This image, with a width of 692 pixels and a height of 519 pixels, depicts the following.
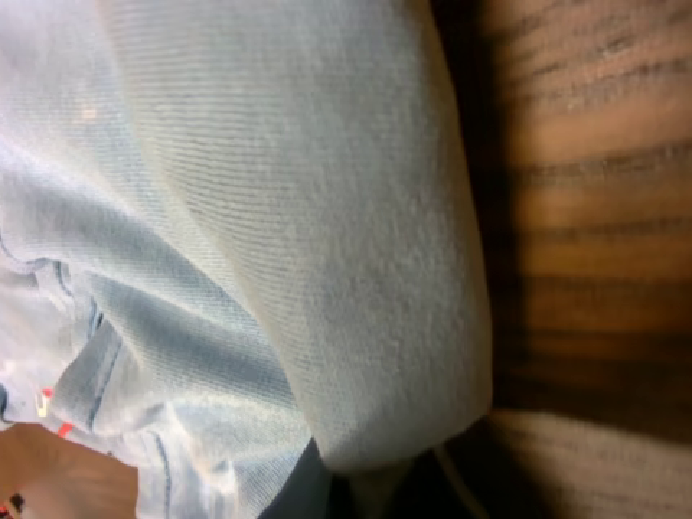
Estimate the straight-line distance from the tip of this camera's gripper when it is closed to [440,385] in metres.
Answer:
0.027

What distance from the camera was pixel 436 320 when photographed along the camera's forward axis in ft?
0.236

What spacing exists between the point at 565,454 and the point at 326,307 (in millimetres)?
53

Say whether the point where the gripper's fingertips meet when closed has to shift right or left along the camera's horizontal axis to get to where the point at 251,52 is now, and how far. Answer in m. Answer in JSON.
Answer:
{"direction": "left", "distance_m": 0.018}

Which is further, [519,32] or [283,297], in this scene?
[283,297]

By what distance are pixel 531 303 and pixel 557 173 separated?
2.3 cm

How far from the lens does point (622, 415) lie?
7.4 cm

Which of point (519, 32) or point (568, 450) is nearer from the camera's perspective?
point (519, 32)

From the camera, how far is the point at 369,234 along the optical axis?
7.2 cm

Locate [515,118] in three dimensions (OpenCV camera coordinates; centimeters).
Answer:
(2.4, -2.0, 6.5)

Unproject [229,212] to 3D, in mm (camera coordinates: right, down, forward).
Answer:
(-20, -8, 82)

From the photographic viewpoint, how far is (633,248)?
0.205 ft

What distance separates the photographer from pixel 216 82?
7.5cm

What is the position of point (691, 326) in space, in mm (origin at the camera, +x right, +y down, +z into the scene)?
(48, 9, 62)

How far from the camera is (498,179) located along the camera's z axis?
70 millimetres

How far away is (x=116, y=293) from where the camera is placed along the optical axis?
0.135 meters

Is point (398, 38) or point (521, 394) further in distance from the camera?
point (521, 394)

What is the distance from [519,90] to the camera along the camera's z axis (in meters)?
0.063

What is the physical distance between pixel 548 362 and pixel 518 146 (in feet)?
0.123

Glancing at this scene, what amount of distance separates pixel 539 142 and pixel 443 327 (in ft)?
0.101

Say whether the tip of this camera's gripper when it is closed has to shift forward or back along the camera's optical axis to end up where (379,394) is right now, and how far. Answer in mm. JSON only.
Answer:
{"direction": "back", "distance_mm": 19}

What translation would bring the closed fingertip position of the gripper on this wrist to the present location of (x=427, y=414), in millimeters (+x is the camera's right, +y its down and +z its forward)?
(9, -9, -18)

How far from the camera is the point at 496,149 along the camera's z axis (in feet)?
0.224

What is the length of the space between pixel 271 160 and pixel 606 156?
0.160 feet

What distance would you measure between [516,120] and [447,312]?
3.0cm
